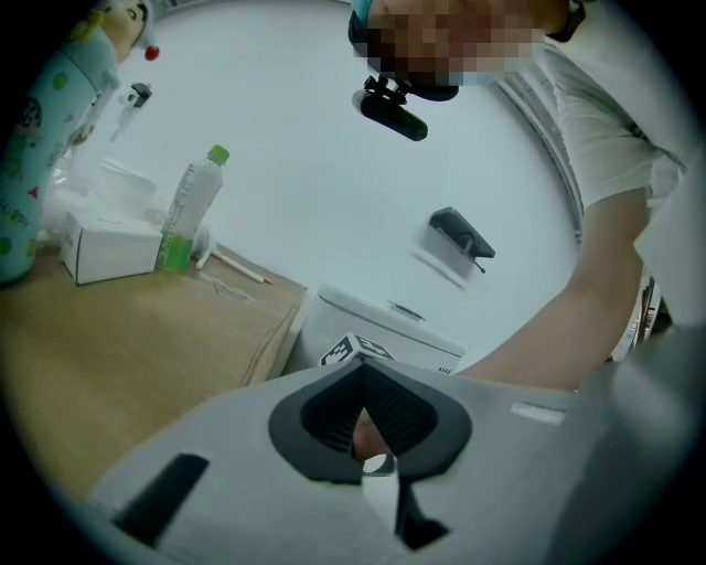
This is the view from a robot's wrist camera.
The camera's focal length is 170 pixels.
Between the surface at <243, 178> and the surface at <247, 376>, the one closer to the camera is the surface at <247, 376>.
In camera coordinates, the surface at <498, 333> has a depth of 73 cm.
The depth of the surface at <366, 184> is 49 cm.
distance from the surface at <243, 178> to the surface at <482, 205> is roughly 94 cm
